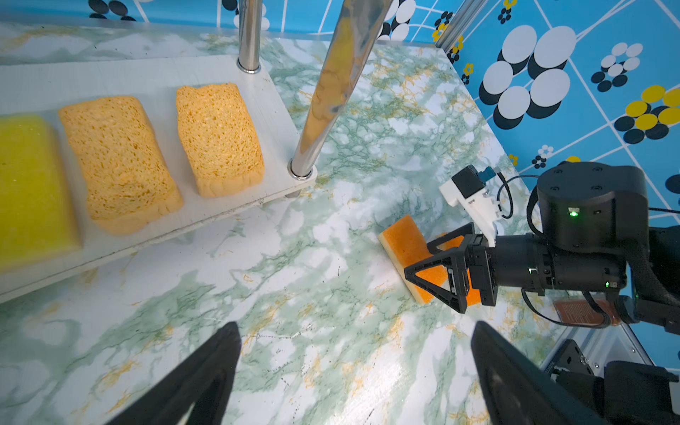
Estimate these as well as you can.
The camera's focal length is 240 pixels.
- If a lamp at the camera lit two equally pale objects, which would get less light, the chrome leg at (362, 13) or the outer orange sponge at (402, 239)?
- The outer orange sponge.
- For the outer orange sponge at (402, 239) to stay on its side of the gripper but get farther away, must it move right or left in the camera's view?
- Right.
- If the outer orange sponge at (402, 239) and the chrome leg at (362, 13) swapped places, would the outer orange sponge at (402, 239) look smaller to the camera afterward?
- No.
- Would shifting the gripper slightly rightward, as seen by the camera, bring it nearer to the outer orange sponge at (402, 239)?
- Yes.
